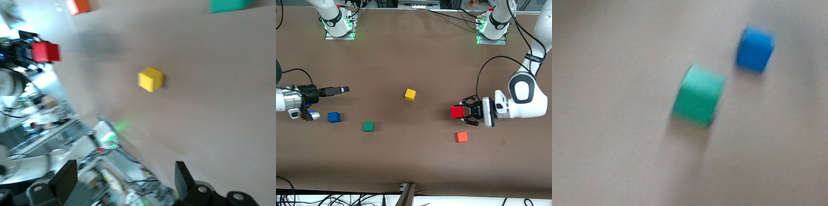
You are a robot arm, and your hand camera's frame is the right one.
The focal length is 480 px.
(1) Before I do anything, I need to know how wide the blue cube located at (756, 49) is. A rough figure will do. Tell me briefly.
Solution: Approximately 0.06 m.
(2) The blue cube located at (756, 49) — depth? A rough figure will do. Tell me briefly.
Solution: Approximately 0.77 m.
